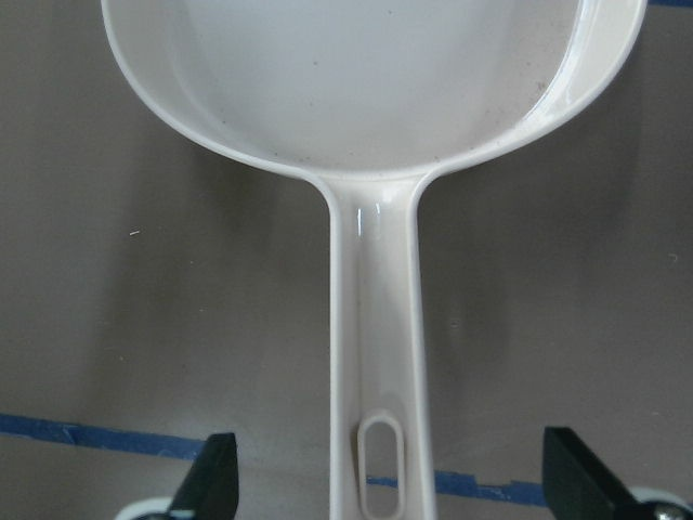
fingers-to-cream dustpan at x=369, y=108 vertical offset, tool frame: 5 inches up
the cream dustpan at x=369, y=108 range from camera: 9 inches
